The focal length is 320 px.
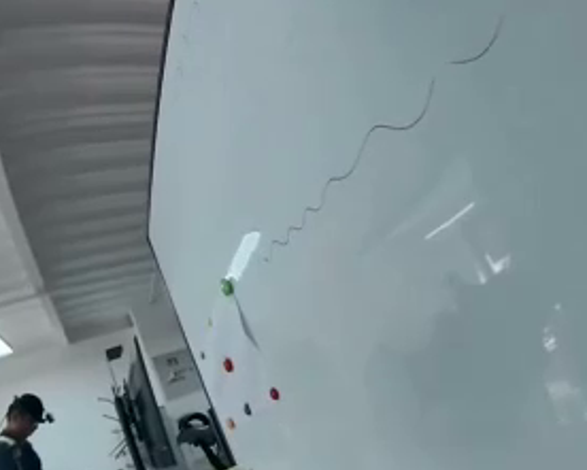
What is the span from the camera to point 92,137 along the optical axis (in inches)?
75.06

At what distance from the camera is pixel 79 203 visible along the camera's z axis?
2.22 metres

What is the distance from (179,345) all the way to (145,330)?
1.617 feet

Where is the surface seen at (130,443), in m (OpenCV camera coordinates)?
(-1.056, 1.310, 1.607)

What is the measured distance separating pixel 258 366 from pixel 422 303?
0.34 meters

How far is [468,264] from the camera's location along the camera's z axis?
21.3cm

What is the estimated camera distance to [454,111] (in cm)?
21.1

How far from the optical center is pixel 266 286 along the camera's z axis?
43.7cm

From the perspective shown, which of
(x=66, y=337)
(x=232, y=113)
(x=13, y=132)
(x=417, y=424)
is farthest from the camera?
(x=66, y=337)

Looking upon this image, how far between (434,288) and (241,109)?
1.032 ft

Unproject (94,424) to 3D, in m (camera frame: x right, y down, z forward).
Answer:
(-2.232, 2.004, 2.716)

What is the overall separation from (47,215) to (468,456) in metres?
2.77

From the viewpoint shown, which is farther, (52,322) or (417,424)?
(52,322)

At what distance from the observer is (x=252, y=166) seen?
1.385ft

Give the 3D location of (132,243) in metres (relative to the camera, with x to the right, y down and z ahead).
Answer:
(-1.539, 0.013, 2.952)

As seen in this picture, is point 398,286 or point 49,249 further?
point 49,249

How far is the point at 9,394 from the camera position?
2521 mm

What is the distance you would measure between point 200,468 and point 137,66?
11.864 feet

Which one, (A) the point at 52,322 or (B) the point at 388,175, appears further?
(A) the point at 52,322

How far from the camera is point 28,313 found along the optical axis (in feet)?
8.81

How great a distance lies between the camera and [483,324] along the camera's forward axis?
20.4 centimetres

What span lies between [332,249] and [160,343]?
393.5cm

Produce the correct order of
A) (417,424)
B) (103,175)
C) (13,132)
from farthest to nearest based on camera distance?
1. (103,175)
2. (13,132)
3. (417,424)
